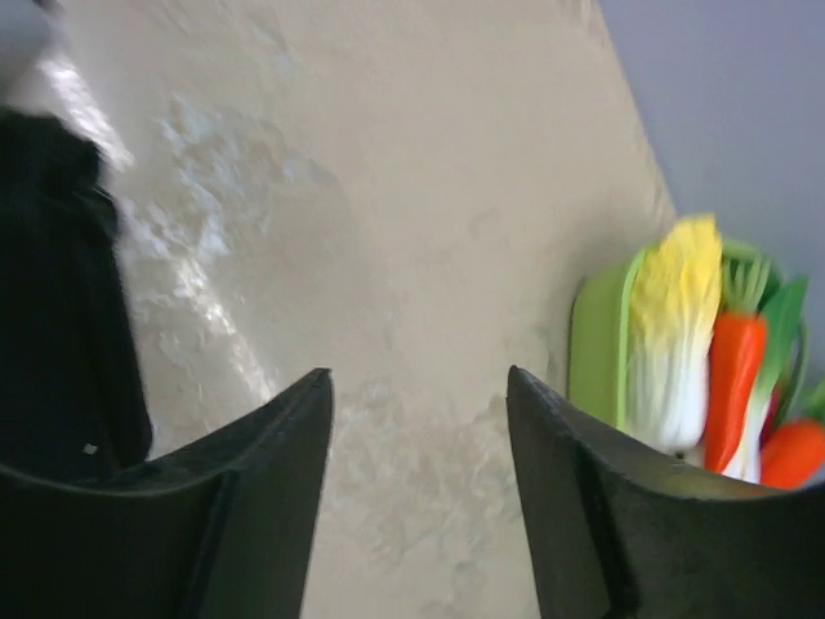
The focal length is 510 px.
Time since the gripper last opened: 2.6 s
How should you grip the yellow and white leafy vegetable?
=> Gently, around its thick white part.
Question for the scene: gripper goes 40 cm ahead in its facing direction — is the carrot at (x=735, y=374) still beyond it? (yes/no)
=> no
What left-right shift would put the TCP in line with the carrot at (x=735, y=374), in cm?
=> 26.7 cm right
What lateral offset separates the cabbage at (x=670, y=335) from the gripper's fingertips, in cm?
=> 21.4 cm right
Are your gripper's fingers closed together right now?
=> No, the two fingers are apart with a gap between them.
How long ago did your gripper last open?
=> Your gripper last opened 2.6 s ago.
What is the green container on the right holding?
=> The green container has vegetables in it, including a carrot and a napa cabbage.
